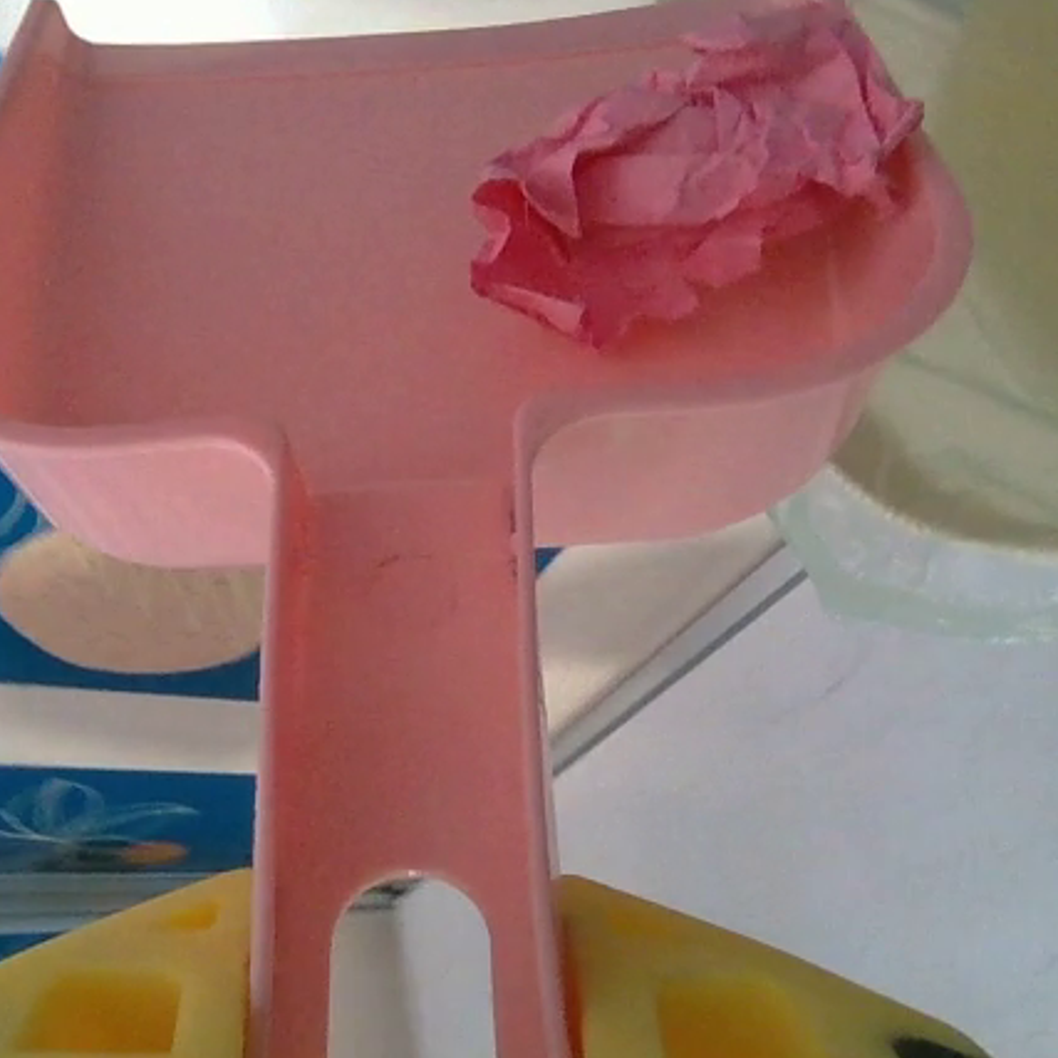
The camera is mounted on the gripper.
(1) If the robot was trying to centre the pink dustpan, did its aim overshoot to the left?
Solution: no
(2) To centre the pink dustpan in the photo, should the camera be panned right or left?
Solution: left
